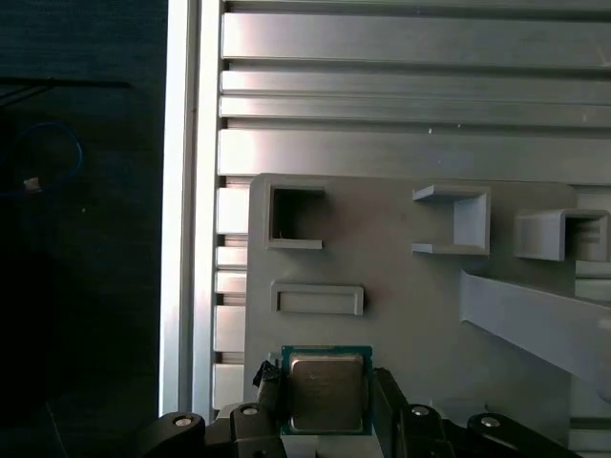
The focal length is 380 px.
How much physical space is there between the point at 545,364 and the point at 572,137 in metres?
0.155

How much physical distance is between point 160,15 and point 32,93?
16.64 inches

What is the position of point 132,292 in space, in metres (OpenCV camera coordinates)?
(-0.512, 0.174, 1.109)

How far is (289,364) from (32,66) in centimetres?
137.6

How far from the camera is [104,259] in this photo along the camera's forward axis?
1.112 metres

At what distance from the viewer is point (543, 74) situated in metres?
0.257

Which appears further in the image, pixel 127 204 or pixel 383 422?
pixel 127 204

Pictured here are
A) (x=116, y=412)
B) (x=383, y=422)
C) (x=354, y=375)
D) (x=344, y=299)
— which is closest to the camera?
(x=383, y=422)

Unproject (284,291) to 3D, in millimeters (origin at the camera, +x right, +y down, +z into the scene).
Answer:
(-14, 37, 240)

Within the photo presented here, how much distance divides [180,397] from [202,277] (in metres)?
0.085

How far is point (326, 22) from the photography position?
0.255 m

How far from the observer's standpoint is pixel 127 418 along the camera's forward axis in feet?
3.647

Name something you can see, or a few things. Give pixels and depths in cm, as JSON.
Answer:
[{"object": "cpu", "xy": [326, 386], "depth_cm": 14.6}, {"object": "grey fixture tray", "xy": [401, 287], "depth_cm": 24.9}]

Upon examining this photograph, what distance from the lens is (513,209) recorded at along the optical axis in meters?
0.250

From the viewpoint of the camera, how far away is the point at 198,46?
10.24 inches

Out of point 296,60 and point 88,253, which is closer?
point 296,60

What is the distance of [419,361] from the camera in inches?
9.84

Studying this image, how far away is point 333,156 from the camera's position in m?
0.255
